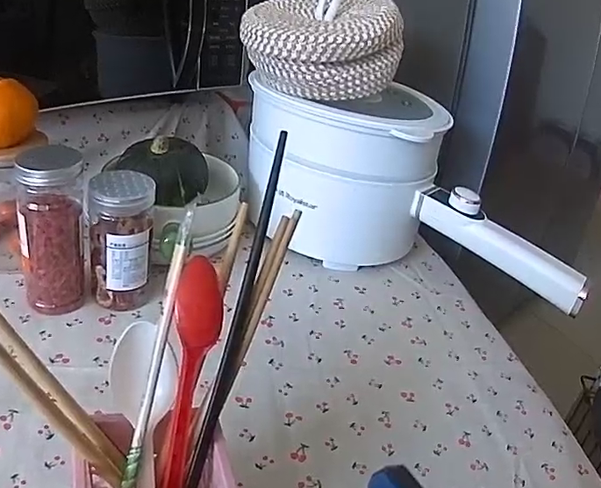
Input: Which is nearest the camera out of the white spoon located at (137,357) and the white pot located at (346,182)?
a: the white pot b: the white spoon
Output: b
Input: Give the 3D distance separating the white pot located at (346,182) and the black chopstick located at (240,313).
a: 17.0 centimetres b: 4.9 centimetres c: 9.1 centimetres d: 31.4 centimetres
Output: d
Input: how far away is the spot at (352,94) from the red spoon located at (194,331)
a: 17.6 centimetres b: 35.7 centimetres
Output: b
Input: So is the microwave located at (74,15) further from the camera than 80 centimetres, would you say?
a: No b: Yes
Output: a
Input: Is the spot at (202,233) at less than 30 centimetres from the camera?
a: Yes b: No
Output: b
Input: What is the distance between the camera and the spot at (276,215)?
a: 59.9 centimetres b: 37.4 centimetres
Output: a
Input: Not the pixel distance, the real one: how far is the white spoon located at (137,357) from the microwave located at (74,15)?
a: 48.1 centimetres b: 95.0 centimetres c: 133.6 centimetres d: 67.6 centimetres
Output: a
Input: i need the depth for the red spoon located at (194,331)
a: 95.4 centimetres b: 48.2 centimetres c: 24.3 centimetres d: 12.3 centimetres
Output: c
